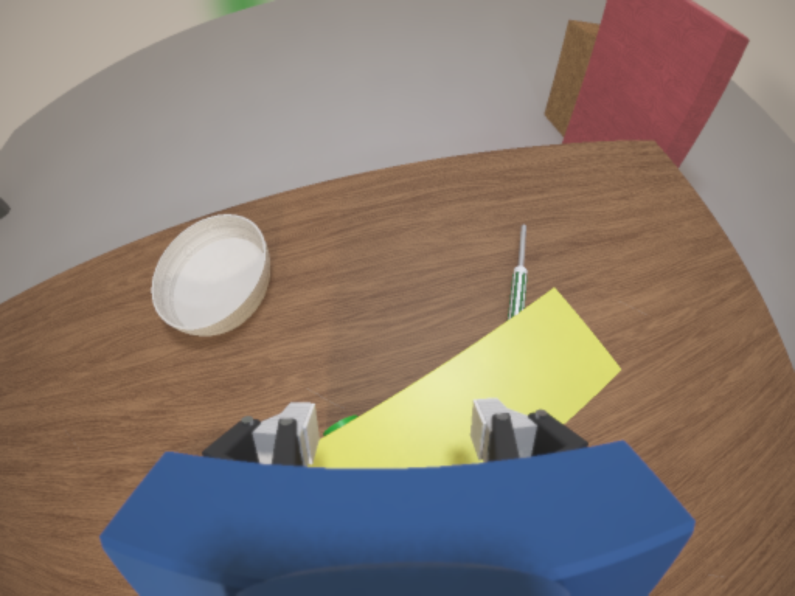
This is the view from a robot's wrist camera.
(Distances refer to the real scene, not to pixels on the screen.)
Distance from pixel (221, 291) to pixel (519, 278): 13.1 in
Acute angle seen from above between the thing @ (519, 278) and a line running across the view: 75°
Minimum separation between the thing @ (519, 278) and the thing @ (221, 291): 10.0 in
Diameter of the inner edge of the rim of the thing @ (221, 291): 5.7 in
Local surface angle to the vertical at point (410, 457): 90°
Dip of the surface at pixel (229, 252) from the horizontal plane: 0°
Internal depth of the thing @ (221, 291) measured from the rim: 1.4 in
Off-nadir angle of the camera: 28°
